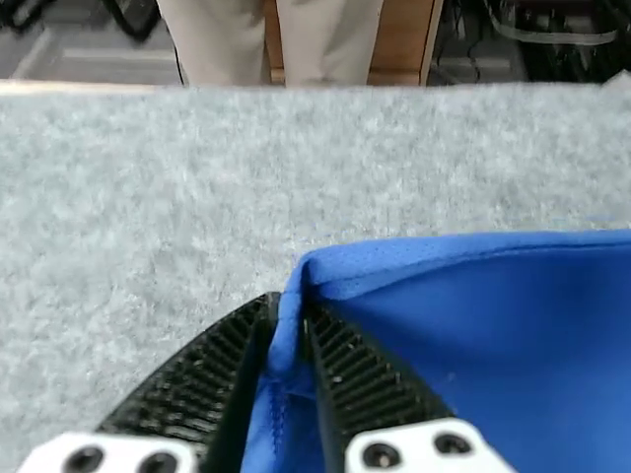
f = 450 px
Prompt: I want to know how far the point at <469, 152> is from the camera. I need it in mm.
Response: Around 201 millimetres.

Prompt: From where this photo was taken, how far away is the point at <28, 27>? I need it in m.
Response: Around 1.234 metres.

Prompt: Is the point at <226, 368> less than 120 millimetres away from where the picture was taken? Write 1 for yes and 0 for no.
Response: 1

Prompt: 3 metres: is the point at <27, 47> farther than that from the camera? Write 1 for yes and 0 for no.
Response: 0

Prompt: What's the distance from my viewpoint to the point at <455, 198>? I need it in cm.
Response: Its depth is about 19.1 centimetres.

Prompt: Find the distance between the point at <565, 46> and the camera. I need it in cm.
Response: 95.9 centimetres or so.

